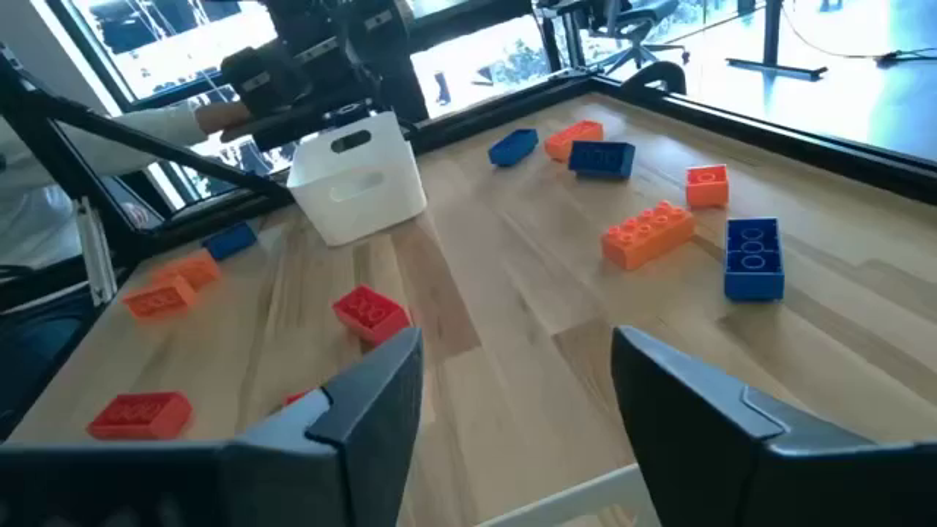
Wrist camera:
Would the test x < width / 2 evaluate to true for the orange block seen at (655,232)? Answer: no
If we want the orange block seen at (655,232) and the red block seen at (144,416) less likely to touch, which way should the red block seen at (144,416) be nudged sideways in the picture, left or right? Answer: left
Should someone who says the red block seen at (144,416) appears left of the gripper in the wrist camera view be corrected? Answer: no
